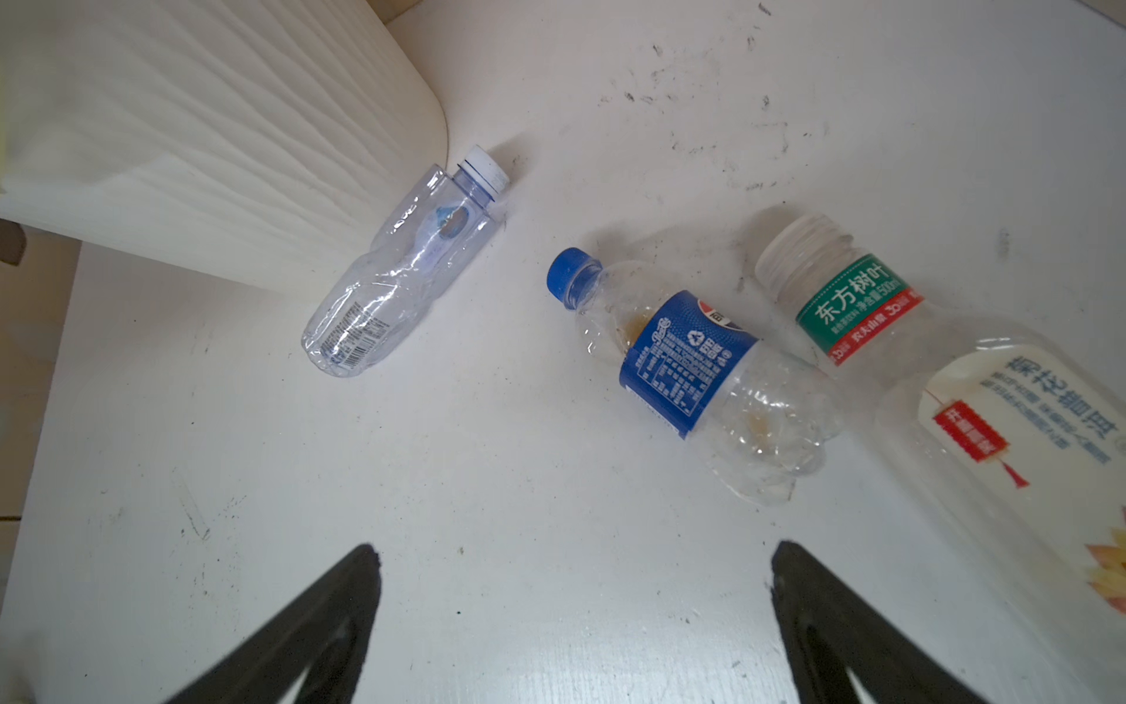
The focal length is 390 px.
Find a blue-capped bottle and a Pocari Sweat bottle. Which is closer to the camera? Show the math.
Blue-capped bottle: pixel (740, 397), depth ≈ 16.4 cm
Pocari Sweat bottle: pixel (440, 226), depth ≈ 26.4 cm
Comparison: 16.4 < 26.4
Closer to the camera: blue-capped bottle
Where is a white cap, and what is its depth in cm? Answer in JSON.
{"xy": [478, 165], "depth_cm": 26.6}
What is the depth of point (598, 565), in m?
0.227
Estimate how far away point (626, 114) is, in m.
0.286
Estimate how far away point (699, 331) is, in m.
0.177
